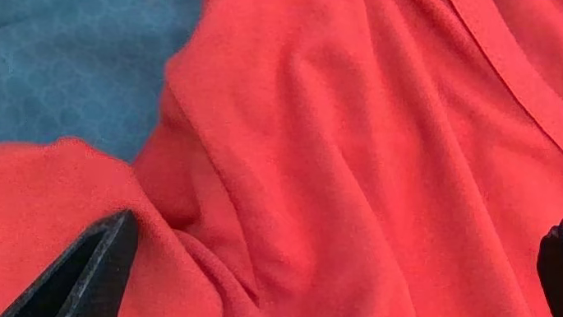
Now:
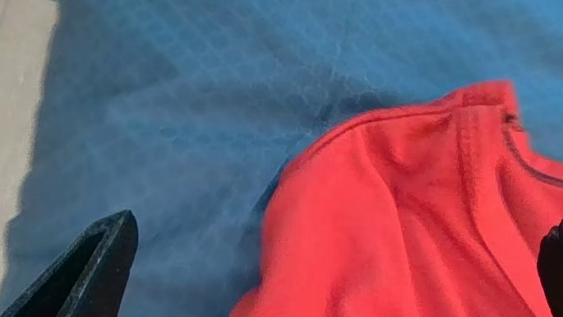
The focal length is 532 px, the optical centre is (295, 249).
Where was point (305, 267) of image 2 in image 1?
[251, 9]
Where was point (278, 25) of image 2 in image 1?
out of view
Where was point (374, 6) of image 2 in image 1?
out of view
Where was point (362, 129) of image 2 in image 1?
out of view
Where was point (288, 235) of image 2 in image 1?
out of view
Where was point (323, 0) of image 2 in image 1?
out of view
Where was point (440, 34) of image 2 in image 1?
out of view
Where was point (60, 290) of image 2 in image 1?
on the gripper
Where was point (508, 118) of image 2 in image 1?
out of view
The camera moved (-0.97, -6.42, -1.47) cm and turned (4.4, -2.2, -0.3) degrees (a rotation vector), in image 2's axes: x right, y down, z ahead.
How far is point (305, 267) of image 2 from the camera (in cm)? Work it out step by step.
Same point in image 1: (251, 9)
Lens distortion: small
Corrected for the turn = (251, 9) rotated by (-4.4, 2.2, 0.3) degrees = (274, 57)
Shift in y = 57 - 267 = -210 px
Pixels from centre = 57 - 249 = -192 px
Depth = (focal length × move down - pixels from centre × move ahead) / shift = (532 × (-6.42) - (-192) × (-1.47)) / (-210) = (-3415.44 - 282.24) / (-210) = -3697.68 / (-210) = 17.6 cm
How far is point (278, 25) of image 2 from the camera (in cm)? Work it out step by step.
Same point in image 1: out of view, so can't triangulate
Depth by eye ≈ 19.6 cm
